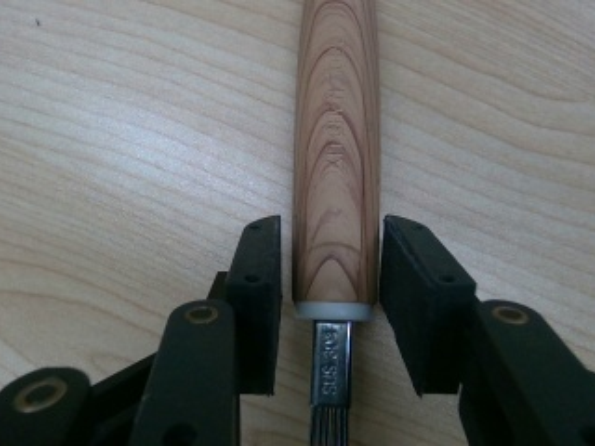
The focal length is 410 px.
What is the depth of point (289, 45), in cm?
12.8
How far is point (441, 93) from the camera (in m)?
0.125
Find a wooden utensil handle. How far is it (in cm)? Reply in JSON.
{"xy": [335, 140], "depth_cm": 9.0}
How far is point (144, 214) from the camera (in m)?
0.119
